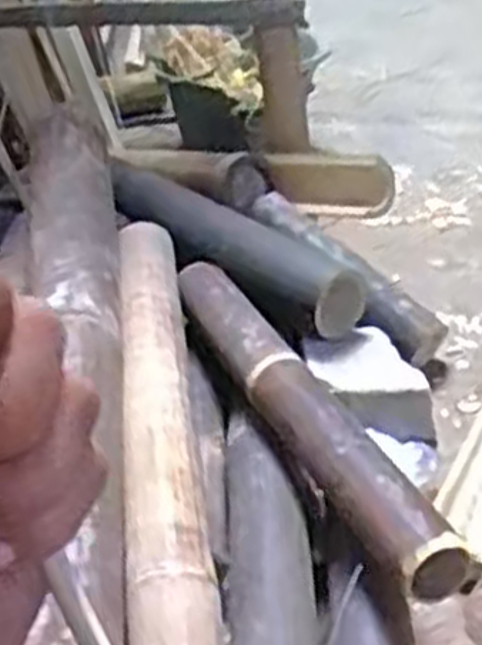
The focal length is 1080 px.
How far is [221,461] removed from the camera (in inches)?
38.00

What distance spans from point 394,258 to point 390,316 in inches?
9.61

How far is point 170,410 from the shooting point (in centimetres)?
87.0

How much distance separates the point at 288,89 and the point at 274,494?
612 mm

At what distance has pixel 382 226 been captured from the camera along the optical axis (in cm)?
141.0

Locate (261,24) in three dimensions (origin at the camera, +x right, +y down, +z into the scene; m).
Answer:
(0.024, -0.343, 1.268)

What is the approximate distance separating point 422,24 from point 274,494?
4.003 ft

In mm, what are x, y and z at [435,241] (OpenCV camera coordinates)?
(245, -101, 1364)

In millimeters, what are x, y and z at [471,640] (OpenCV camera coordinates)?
(179, 247, 830)

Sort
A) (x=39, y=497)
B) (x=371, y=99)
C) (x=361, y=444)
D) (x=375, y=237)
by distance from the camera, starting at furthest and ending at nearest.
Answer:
1. (x=371, y=99)
2. (x=375, y=237)
3. (x=361, y=444)
4. (x=39, y=497)

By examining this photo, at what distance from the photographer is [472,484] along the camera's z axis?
38.19 inches

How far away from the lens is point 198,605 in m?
0.725

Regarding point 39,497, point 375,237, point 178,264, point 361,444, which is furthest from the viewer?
point 375,237

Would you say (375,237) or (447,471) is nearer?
(447,471)

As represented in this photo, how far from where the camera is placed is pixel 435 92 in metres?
1.695

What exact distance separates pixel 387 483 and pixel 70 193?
0.448 m

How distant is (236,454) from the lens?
958 mm

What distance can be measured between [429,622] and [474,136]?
95.5 cm

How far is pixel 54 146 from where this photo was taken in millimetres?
1145

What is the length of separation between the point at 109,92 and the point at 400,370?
839 millimetres

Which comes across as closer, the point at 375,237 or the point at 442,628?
the point at 442,628

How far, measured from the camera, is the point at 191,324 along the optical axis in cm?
105.9

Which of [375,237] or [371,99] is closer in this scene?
[375,237]
